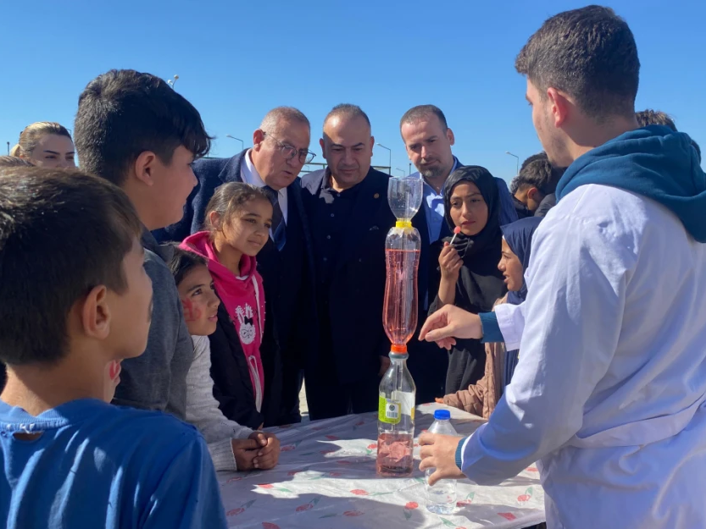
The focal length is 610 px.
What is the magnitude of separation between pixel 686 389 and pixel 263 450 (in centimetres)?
134

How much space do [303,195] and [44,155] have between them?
6.08ft

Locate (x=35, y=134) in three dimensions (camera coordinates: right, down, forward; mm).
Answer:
(-2232, -918, 4370)

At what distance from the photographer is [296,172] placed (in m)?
3.65

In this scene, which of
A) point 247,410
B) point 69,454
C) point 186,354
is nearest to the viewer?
point 69,454

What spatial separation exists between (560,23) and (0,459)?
1447mm

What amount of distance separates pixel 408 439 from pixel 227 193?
1.49m

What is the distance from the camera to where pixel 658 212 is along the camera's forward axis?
1.28 metres

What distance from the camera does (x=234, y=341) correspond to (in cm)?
249

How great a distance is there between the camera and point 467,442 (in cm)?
150

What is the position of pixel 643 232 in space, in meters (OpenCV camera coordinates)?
(0.60, -0.07, 1.25)

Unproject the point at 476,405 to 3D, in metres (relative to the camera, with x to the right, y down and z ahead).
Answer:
(0.58, 0.66, 2.87)

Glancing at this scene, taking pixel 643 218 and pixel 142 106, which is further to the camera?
pixel 142 106

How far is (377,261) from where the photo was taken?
3622 mm

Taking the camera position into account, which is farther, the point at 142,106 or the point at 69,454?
the point at 142,106

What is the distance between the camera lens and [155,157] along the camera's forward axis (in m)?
1.61

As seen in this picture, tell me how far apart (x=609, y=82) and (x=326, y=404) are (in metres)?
2.80

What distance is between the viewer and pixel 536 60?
1488mm

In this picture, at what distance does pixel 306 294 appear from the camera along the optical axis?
3705 mm

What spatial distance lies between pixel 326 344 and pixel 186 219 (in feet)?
3.62

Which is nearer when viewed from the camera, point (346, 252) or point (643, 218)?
point (643, 218)

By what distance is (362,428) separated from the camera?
2.63m

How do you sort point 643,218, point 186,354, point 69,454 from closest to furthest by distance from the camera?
1. point 69,454
2. point 643,218
3. point 186,354
